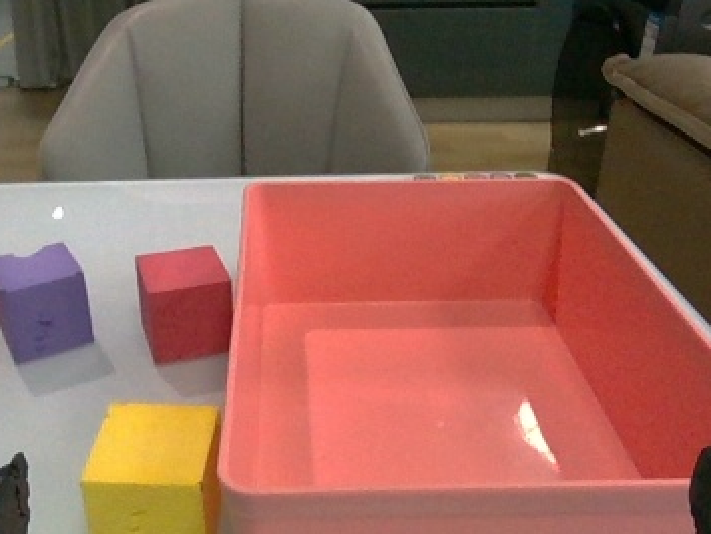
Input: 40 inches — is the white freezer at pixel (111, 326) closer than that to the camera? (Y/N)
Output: I don't see a white freezer.
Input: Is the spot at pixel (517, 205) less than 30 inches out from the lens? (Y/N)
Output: Y
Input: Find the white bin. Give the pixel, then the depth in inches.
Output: I'd need a view that shows the white bin, and this one doesn't.
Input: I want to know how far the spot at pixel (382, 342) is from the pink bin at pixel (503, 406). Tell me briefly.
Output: ~4.1 inches
